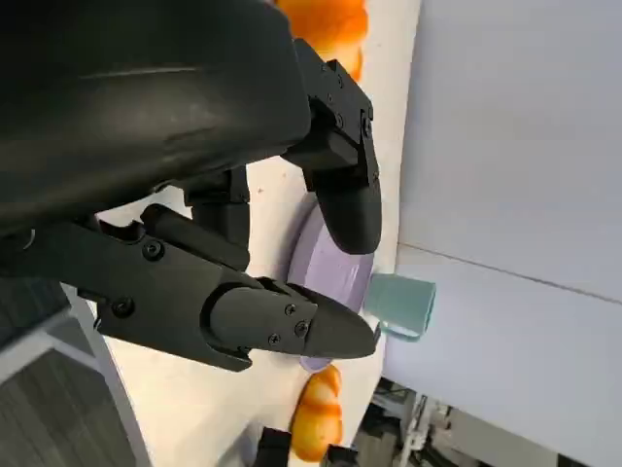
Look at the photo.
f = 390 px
### Which object lies further away from the lens, the surface at (214, 427) or the surface at (297, 249)? Reply in plain English.
My answer is the surface at (297, 249).

### How far back is the surface at (448, 30) relative to the surface at (306, 416), as seen by the camera (cm)? Reply in plain English.
Around 11.5 centimeters deeper.

### Estimate how far the surface at (306, 416) lies from the surface at (405, 139) in the physical scene. [cm] Reply in plain English.
I get 43.4 centimeters.

### Hey, which is nearer the camera, the surface at (404, 197) or the surface at (114, 79)? Reply in plain English.
the surface at (114, 79)

### Judging from the image, how far is the surface at (404, 197) from the surface at (114, 79) (cm)? Reply in plain English.
It's about 63.0 centimeters.

